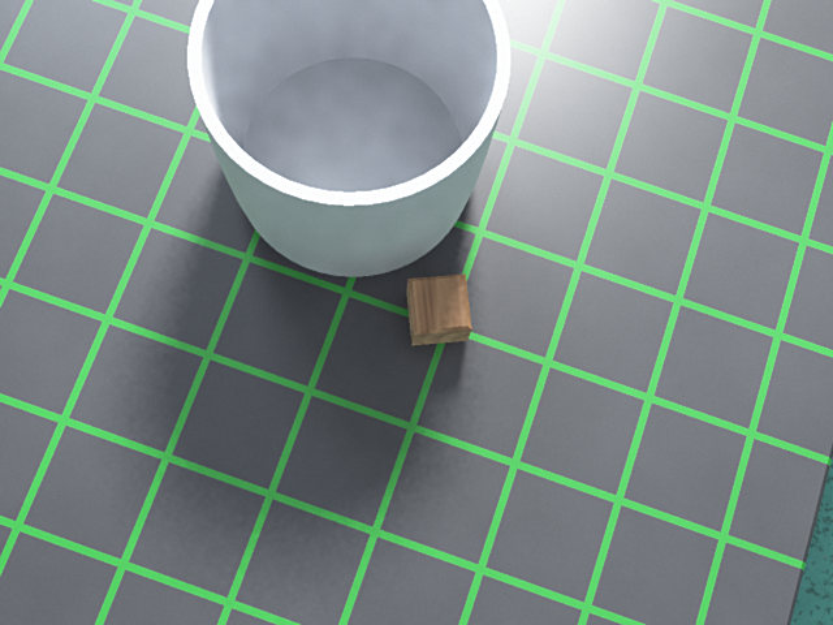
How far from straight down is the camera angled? 14 deg
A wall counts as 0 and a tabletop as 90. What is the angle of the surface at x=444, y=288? 90 deg
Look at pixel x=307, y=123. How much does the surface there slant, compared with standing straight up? 90 deg
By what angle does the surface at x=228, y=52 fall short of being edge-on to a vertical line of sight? 1 deg
